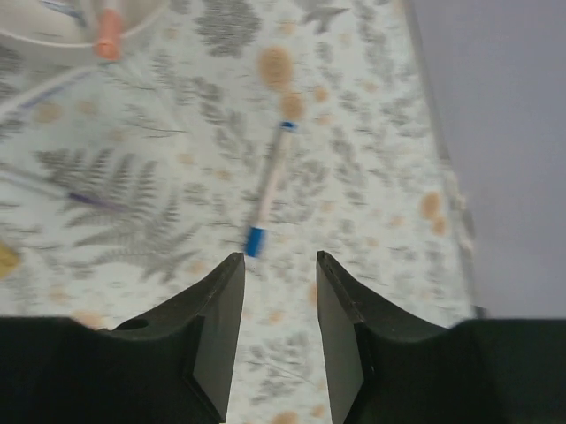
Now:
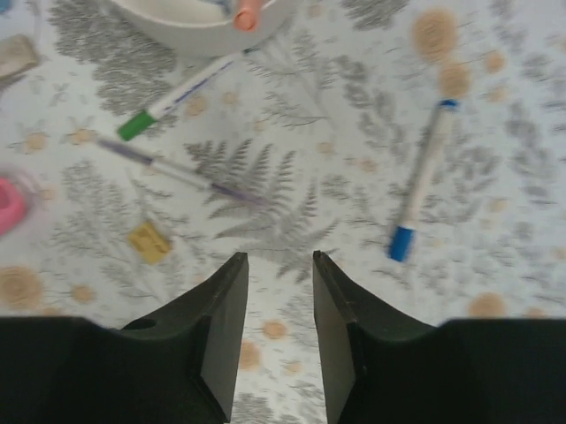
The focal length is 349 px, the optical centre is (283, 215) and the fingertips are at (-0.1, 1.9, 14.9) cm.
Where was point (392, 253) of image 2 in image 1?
[248, 250]
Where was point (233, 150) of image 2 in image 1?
[92, 159]
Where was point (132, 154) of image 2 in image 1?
out of view
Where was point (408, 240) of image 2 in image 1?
[259, 238]
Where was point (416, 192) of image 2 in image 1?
[265, 197]
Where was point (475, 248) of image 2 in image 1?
[313, 242]
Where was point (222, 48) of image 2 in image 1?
[80, 62]
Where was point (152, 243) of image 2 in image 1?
out of view
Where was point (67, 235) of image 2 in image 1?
out of view
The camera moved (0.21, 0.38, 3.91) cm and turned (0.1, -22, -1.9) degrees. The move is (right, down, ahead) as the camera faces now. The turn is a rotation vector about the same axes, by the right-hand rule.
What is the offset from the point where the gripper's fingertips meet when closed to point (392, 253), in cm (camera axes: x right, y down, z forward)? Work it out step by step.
Same point in image 1: (248, 250)
Lens distortion: small
Without the rotation = (248, 250) rotated by (-0.1, 22, 1.9) degrees = (384, 253)
Shift in x = 384 − 392 = -8 px, too small to triangulate
Depth ≈ 31.2 cm
Right of the camera = (x − centre x) × depth / focal length = (392 − 283) × 31.2 / 349 = 9.7 cm
Down from the camera = (y − centre y) × depth / focal length = (253 − 215) × 31.2 / 349 = 3.4 cm
Offset = (right, down, depth) − fingertips = (9.7, 3.4, 31.2) − (-0.1, 1.9, 14.9) = (9.8, 1.5, 16.3) cm
Is that point where the fingertips would close? no
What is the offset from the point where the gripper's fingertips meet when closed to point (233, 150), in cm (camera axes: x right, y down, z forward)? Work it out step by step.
Same point in image 1: (92, 159)
Lens distortion: small, but the point shifts too little to triangulate reliably
Depth ≈ 28.8 cm
Right of the camera = (x − centre x) × depth / focal length = (233 − 283) × 28.8 / 349 = -4.1 cm
Down from the camera = (y − centre y) × depth / focal length = (150 − 215) × 28.8 / 349 = -5.4 cm
Offset = (right, down, depth) − fingertips = (-4.1, -5.4, 28.8) − (-0.1, 1.9, 14.9) = (-4.0, -7.3, 13.9) cm
Is that point where the fingertips would close? no
